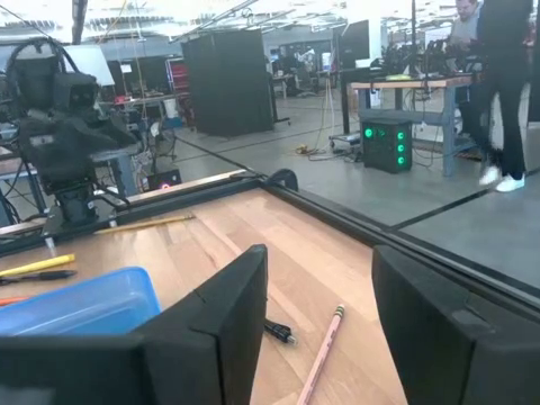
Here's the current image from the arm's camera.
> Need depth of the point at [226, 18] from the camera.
Its depth is about 4.75 m.
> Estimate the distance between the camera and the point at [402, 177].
Close to 3.08 m.
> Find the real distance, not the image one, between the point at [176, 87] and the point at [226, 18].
The distance is about 1.10 m.
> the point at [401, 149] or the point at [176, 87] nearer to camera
The point at [401, 149].
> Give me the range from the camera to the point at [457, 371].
Somewhere near 0.06 m.
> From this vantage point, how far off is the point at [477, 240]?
2.01 m from the camera.
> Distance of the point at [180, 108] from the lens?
About 5.09 m.
